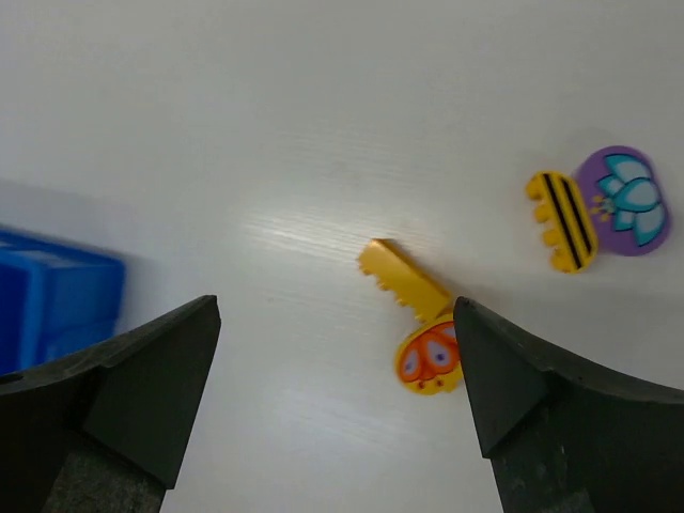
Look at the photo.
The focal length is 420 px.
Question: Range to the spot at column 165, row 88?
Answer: Around 36.5 centimetres.

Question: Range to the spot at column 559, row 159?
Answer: Around 27.1 centimetres.

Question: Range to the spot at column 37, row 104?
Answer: Around 41.2 centimetres.

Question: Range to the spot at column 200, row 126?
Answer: Around 35.4 centimetres.

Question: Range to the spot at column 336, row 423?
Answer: Around 31.8 centimetres.

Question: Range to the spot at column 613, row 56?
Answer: Around 26.2 centimetres.

